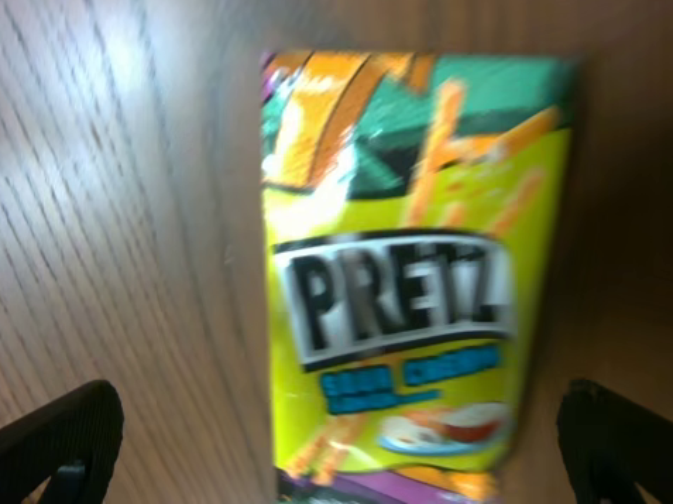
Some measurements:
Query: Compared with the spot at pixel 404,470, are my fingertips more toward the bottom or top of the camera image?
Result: top
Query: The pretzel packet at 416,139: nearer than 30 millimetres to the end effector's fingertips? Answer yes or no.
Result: no
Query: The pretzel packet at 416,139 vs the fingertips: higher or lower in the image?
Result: higher
